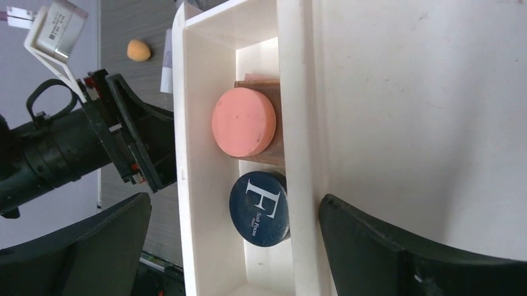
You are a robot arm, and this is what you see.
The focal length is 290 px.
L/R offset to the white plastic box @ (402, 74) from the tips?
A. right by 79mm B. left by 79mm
A.

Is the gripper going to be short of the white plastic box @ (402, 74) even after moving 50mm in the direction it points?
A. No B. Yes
A.

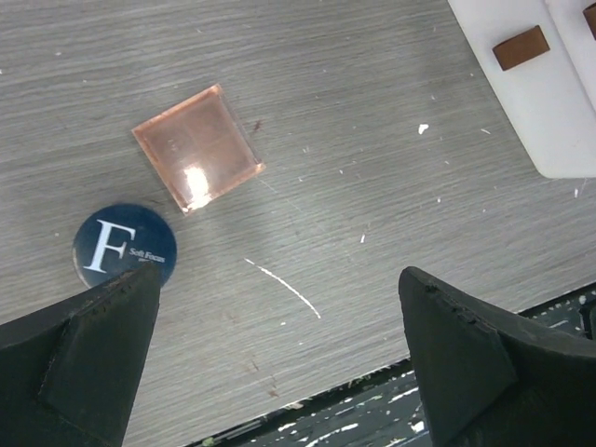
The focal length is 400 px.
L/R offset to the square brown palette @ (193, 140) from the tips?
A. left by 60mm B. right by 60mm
A.

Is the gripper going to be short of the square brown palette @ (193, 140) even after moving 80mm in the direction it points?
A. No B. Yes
B.

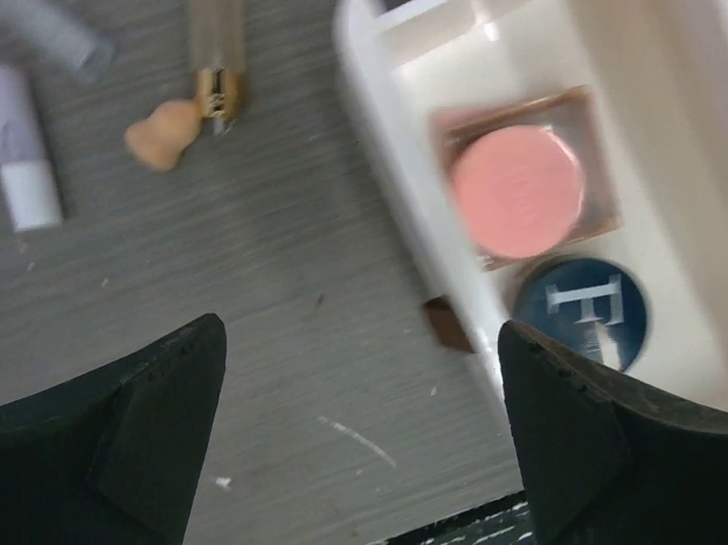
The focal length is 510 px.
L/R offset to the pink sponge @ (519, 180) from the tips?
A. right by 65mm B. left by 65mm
A.

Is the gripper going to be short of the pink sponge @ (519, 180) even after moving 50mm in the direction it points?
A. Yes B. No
A.

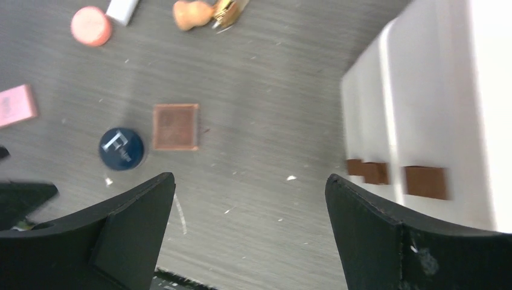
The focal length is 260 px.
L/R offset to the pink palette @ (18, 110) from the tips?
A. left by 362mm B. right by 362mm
A.

